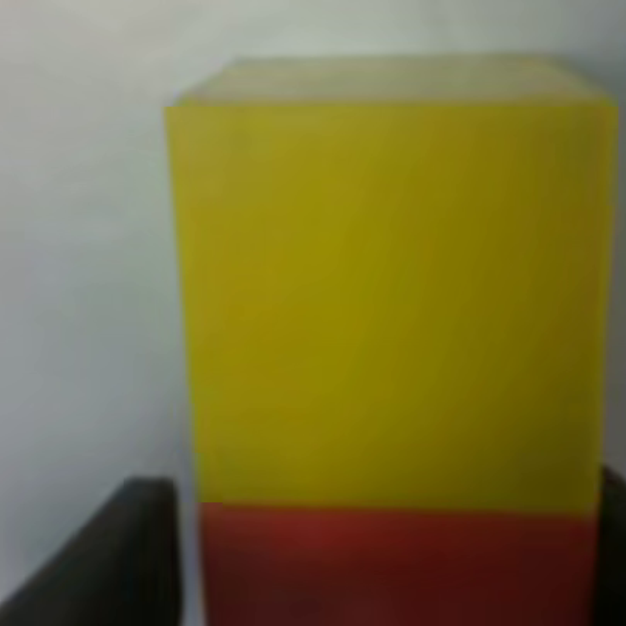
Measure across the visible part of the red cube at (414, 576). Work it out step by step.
True span ~ 4.2 cm
Endpoints: (206, 576), (592, 576)
Span in the image = 592 - 206 = 386 px
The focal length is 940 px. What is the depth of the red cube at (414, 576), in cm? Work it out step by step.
Distance = focal length * true span / span in the image = 940 * 4.2 / 386 = 10.2 cm
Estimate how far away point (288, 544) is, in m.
0.102
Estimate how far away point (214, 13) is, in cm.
11.7
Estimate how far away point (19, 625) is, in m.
0.096
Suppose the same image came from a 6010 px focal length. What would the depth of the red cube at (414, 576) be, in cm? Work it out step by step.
Distance = focal length * true span / span in the image = 6010 * 4.2 / 386 = 65.4 cm
